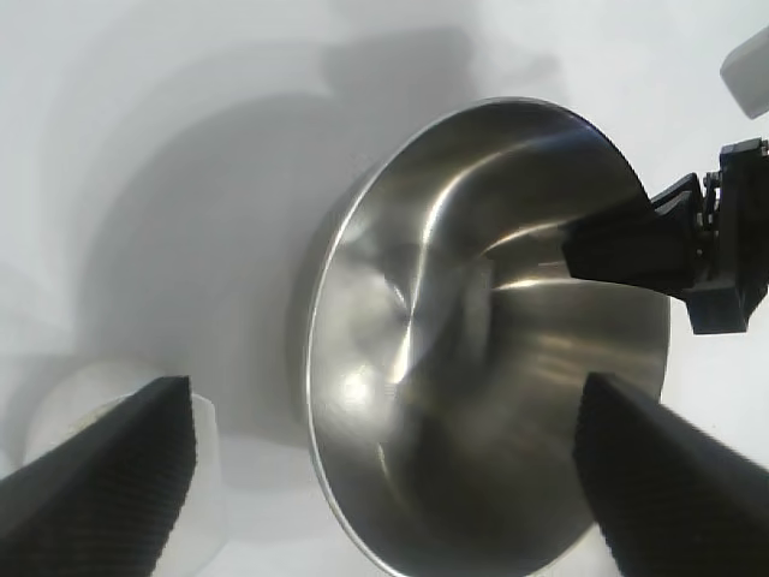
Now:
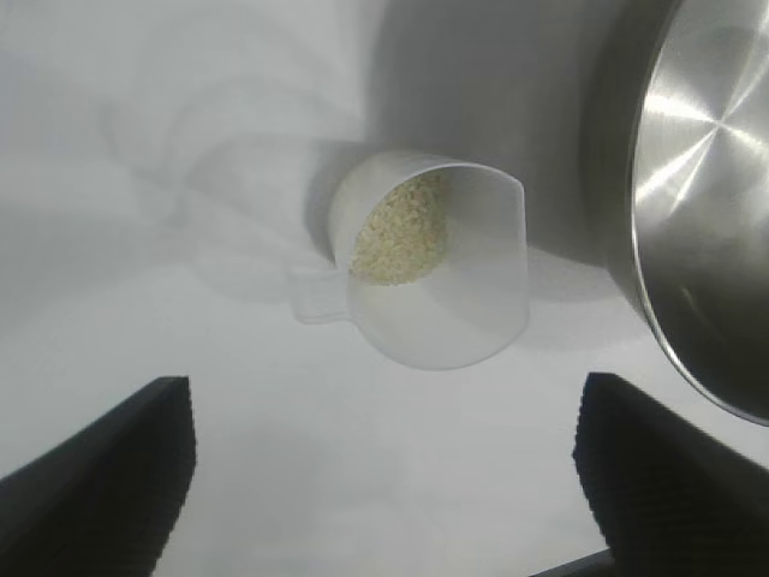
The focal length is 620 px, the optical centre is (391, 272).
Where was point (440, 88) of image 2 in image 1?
[154, 299]
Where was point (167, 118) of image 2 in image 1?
out of view
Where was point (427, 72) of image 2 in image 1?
[140, 286]
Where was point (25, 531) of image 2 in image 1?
on the gripper
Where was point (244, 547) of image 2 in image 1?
out of view
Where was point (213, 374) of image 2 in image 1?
out of view
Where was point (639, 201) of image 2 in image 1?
[350, 387]
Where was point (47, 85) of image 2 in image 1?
out of view
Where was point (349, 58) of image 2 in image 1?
[55, 277]
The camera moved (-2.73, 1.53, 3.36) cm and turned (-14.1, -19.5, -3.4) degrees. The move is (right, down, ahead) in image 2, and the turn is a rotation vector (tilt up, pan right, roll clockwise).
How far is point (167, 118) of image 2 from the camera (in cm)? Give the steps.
In image 1: out of view, so can't triangulate
Depth by eye ≈ 24.7 cm
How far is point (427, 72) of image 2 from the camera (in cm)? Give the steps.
In image 1: (140, 286)
Lens distortion: small
Corrected for the turn = (140, 286) rotated by (14.1, 19.5, 3.4) degrees = (365, 126)
Shift in x = 365 - 427 = -62 px
Pixels from centre = 365 - 391 = -26 px
Depth = (focal length × move right - pixels from centre × move ahead) / shift = (620 × (-2.73) - (-26) × 3.36) / (-62) = (-1692.6 - (-87.36)) / (-62) = -1605.24 / (-62) = 25.9 cm
